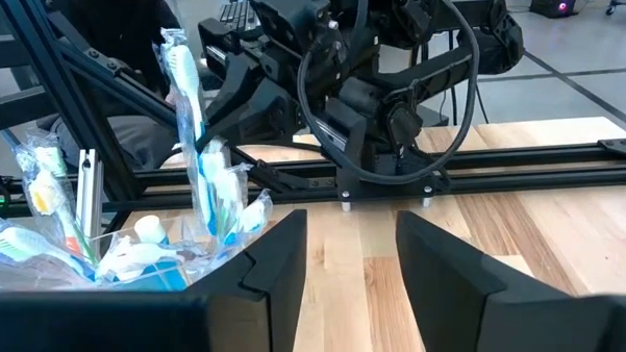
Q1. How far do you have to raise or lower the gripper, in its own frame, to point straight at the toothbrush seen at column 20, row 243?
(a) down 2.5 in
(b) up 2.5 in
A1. (a) down 2.5 in

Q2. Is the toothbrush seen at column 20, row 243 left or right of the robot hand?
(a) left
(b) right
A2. (a) left

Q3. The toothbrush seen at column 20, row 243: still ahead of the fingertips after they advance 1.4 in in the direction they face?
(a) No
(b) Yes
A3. (b) Yes

